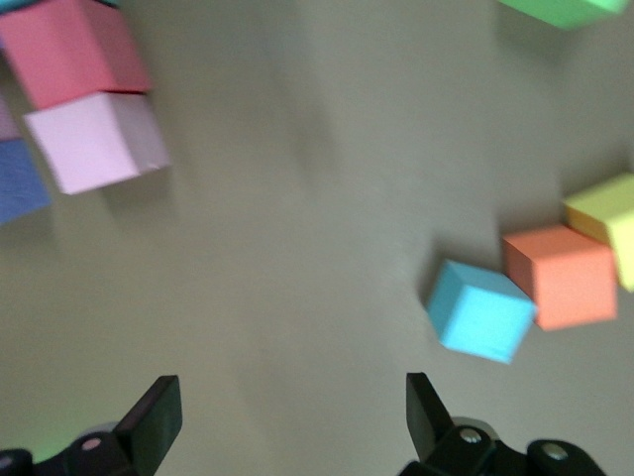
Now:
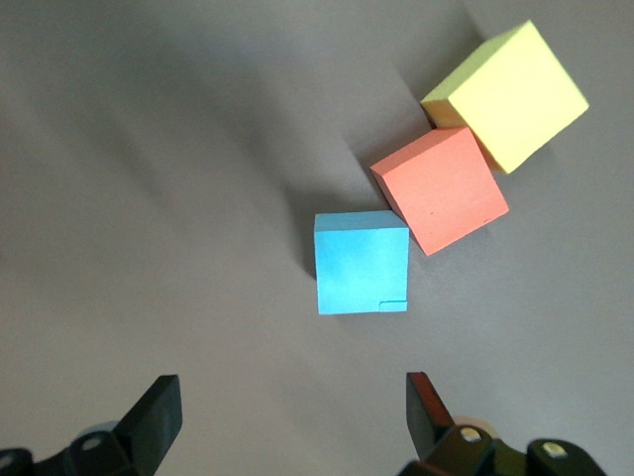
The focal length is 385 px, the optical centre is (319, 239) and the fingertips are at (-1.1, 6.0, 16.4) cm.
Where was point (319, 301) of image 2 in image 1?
[444, 335]
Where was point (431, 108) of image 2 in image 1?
[575, 214]
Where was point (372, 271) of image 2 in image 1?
[495, 327]
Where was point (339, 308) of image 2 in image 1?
[459, 345]
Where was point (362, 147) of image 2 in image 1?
[504, 219]
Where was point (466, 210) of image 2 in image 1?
[585, 308]
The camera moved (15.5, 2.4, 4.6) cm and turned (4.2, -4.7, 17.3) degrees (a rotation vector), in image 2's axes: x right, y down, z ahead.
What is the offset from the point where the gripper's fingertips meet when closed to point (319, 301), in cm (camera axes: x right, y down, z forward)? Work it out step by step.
Match in image 1: (444, 335)
Lens distortion: small
Corrected for the turn = (444, 335) rotated by (-4.2, 4.7, -17.3) degrees = (511, 320)
Shift in x = 511 − 319 = 192 px
Pixels from centre = 511 − 319 = 192 px
Depth = (focal length × move right − pixels from centre × move ahead) / shift = (385 × 15.5 − 192 × 4.6) / 192 = (5967.5 − 883.2) / 192 = 5084.3 / 192 = 26.5 cm
Right of the camera = (x − centre x) × depth / focal length = (319 − 319) × 26.5 / 385 = 0.0 cm
Down from the camera = (y − centre y) × depth / focal length = (301 − 239) × 26.5 / 385 = 4.3 cm
Offset = (right, down, depth) − fingertips = (0.0, 4.3, 26.5) − (-1.1, 6.0, 16.4) = (1.1, -1.7, 10.1) cm
Between the fingers? no
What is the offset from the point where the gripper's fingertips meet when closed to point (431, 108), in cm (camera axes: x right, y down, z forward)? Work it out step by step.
Match in image 1: (575, 214)
Lens distortion: small
Corrected for the turn = (575, 214) rotated by (-4.2, 4.7, -17.3) degrees = (604, 158)
Shift in x = 604 − 431 = 173 px
Pixels from centre = 604 − 319 = 285 px
Depth = (focal length × move right − pixels from centre × move ahead) / shift = (385 × 15.5 − 285 × 4.6) / 173 = (5967.5 − 1311) / 173 = 4656.5 / 173 = 26.9 cm
Right of the camera = (x − centre x) × depth / focal length = (431 − 319) × 26.9 / 385 = 7.8 cm
Down from the camera = (y − centre y) × depth / focal length = (108 − 239) × 26.9 / 385 = -9.2 cm
Offset = (right, down, depth) − fingertips = (7.8, -9.2, 26.9) − (-1.1, 6.0, 16.4) = (8.9, -15.2, 10.5) cm
Between the fingers? no
